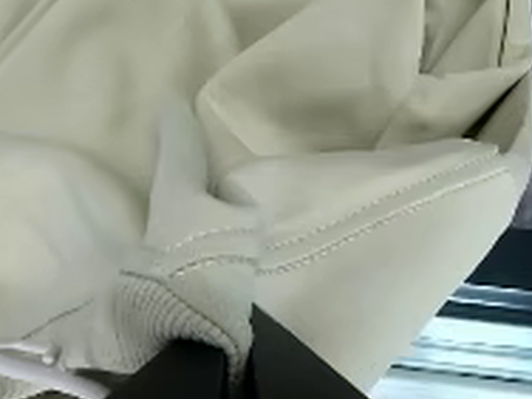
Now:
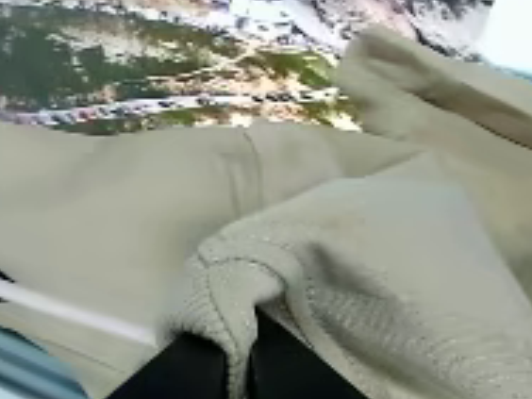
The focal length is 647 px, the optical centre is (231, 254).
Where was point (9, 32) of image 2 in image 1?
out of view
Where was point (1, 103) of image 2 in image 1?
out of view
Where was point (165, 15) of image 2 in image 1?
out of view
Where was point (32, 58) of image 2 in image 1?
out of view
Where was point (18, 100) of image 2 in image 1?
out of view
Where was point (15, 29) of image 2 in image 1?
out of view
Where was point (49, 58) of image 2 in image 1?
out of view
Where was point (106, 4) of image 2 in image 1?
out of view
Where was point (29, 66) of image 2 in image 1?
out of view
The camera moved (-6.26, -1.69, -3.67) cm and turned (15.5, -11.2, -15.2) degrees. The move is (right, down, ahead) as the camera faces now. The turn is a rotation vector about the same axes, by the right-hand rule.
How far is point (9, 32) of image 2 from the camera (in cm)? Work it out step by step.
Same point in image 1: out of view, so can't triangulate
Depth by eye ~ 58.4 cm
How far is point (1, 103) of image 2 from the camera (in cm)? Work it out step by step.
Same point in image 1: out of view, so can't triangulate
Depth by eye ~ 58.1 cm
